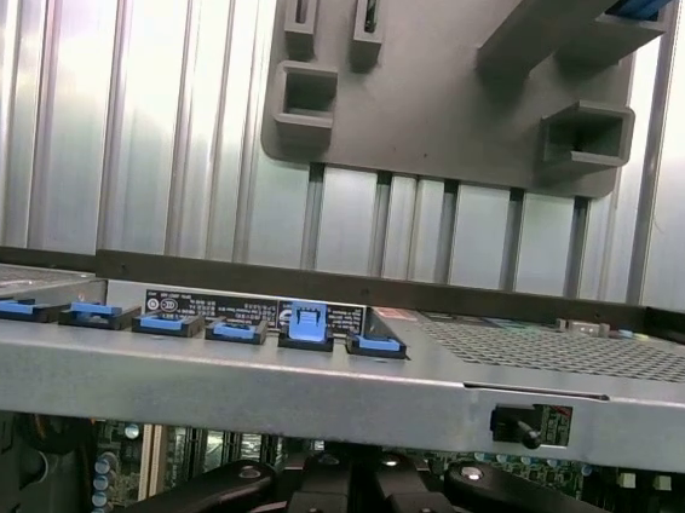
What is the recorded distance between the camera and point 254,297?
26.3cm

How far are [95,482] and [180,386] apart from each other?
192 millimetres

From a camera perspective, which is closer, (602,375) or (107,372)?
(107,372)

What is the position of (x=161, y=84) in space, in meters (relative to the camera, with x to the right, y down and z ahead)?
(-0.105, -0.100, 0.276)

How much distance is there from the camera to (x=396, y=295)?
268mm

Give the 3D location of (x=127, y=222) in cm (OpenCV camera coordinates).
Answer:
(-12.5, -2.0, 27.4)

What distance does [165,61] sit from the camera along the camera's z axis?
276 millimetres

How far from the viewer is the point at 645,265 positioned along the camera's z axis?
29.5 cm

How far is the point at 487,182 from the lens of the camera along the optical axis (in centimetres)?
28.4

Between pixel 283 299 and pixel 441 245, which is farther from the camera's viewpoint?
pixel 441 245

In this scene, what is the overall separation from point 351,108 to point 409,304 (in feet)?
0.385

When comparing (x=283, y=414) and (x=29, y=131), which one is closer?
(x=283, y=414)

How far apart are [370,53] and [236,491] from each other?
238 mm

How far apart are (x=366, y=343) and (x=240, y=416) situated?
0.041 m

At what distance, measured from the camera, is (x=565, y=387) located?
0.397 ft

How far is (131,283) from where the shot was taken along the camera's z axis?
0.259 meters

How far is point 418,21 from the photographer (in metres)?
0.280

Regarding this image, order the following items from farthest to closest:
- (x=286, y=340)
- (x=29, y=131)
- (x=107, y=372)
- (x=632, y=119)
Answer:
(x=29, y=131) > (x=632, y=119) > (x=286, y=340) > (x=107, y=372)

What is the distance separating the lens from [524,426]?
0.108m

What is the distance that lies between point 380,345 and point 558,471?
20.2 cm

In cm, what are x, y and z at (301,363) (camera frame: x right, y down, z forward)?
(-1.0, 2.6, 11.6)

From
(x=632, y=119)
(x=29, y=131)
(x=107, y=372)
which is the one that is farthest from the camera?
(x=29, y=131)

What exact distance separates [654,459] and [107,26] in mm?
322
